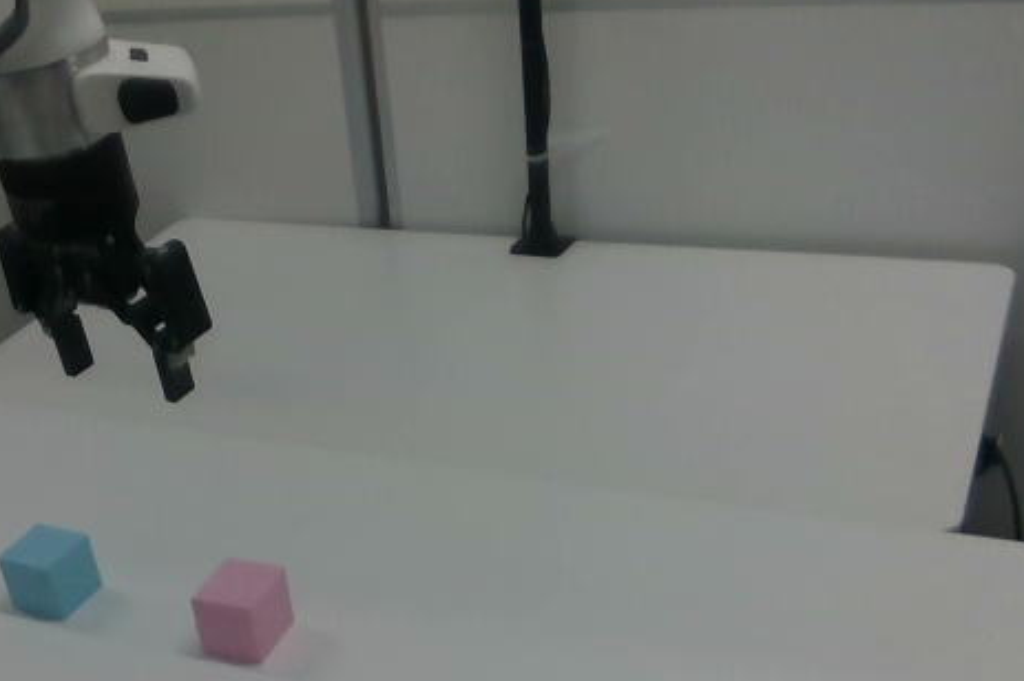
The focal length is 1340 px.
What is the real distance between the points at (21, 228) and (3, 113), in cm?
7.8
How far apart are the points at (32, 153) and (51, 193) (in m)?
0.03
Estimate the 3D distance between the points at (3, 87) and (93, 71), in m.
0.05
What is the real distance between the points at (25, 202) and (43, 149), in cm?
4.2
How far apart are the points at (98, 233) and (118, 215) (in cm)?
1.6
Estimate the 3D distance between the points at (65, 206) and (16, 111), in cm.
6.1
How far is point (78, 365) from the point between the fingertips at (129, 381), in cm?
4.3
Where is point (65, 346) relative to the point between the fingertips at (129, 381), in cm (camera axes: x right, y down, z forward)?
-4.3, -2.4, 0.6
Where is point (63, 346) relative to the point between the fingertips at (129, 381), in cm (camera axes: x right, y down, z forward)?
-4.4, -2.4, 0.4
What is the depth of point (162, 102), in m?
0.75
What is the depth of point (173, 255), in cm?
78.6
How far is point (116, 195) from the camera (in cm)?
77.9
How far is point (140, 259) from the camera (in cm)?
79.2
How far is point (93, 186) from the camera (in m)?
0.77
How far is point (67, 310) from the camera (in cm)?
87.9
